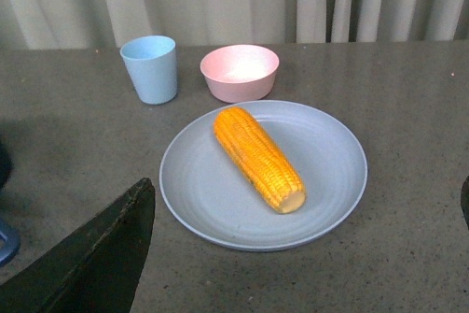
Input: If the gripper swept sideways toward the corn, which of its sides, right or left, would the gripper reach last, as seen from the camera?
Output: left
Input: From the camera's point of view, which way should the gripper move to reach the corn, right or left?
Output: left
